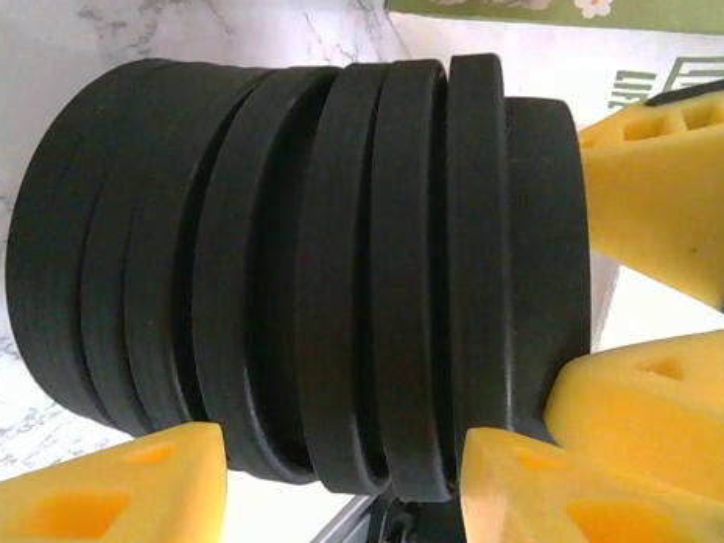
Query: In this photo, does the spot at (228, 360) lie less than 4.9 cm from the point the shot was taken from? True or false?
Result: false
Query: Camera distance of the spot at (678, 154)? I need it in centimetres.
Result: 13.9 cm
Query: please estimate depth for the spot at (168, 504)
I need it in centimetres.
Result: 6.7 cm
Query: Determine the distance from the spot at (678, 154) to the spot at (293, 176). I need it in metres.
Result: 0.090 m
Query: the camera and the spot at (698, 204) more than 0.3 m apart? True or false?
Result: false
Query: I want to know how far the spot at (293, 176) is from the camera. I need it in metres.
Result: 0.106 m
